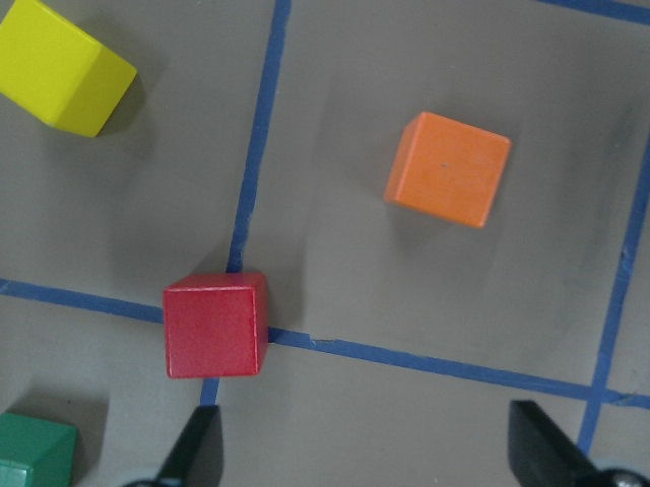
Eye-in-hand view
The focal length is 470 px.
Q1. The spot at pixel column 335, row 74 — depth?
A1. 0.284 metres

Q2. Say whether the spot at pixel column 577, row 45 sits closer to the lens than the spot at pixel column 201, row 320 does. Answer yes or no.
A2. no

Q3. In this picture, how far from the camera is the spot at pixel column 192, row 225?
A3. 0.290 metres

